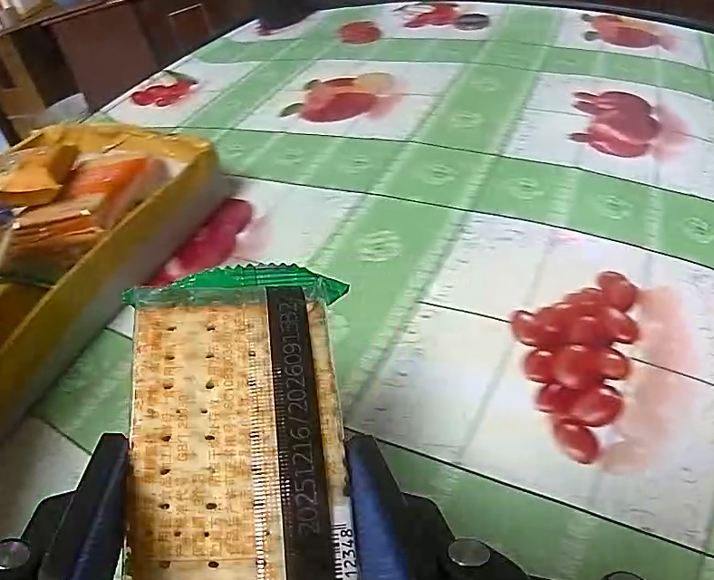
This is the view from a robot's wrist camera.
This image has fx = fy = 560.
Find the tabletop. Give the pixel, then the depth in centimetres. Don't guess: give "unknown" if it isn't shown. (x=535, y=186), 28.6 centimetres
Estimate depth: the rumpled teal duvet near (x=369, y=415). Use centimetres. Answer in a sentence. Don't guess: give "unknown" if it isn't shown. unknown
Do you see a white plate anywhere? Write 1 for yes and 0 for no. 0
